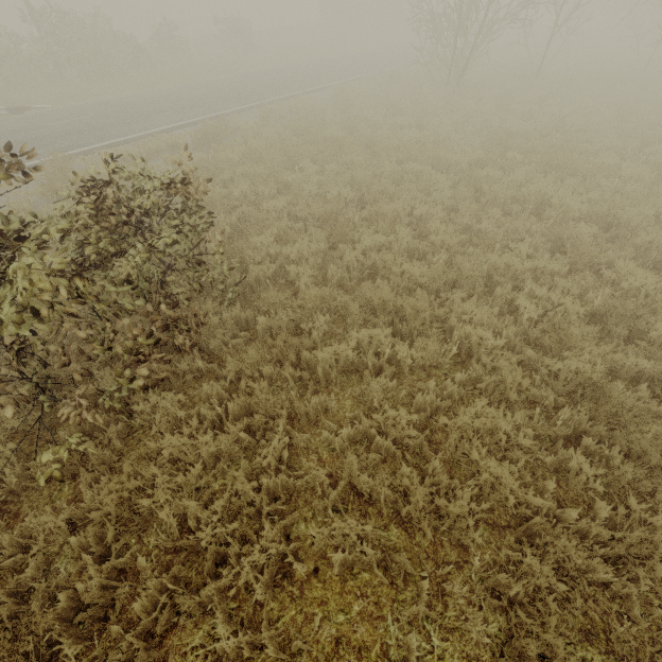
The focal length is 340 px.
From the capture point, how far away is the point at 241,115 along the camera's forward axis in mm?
14215

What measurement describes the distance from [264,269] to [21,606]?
15.1ft

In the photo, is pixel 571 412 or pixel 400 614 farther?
pixel 571 412

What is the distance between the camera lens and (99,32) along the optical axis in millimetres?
21544

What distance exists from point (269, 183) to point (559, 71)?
2174 centimetres

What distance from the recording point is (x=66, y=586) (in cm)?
289

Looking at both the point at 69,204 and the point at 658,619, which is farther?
the point at 69,204

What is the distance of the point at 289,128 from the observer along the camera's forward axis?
1118 cm

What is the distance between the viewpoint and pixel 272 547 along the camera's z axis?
2862 mm

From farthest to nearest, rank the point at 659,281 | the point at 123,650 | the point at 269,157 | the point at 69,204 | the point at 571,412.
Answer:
the point at 269,157 → the point at 69,204 → the point at 659,281 → the point at 571,412 → the point at 123,650

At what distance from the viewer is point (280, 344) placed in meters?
4.08

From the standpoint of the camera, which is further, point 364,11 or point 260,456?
point 364,11

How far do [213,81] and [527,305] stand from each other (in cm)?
2246

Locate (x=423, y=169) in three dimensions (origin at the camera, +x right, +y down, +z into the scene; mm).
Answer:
(2379, -4152, 8662)

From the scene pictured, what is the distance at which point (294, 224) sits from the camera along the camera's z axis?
6928 millimetres

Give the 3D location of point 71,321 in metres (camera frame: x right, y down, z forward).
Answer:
(-2.67, -0.10, 3.50)

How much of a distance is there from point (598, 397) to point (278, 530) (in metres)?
3.67

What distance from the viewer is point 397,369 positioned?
15.0 feet

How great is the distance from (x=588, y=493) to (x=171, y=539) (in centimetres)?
388

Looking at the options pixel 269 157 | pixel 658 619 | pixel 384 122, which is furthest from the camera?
pixel 384 122

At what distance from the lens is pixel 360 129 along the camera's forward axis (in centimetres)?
1154

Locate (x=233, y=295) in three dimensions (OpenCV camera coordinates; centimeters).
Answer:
(-147, -54, 514)
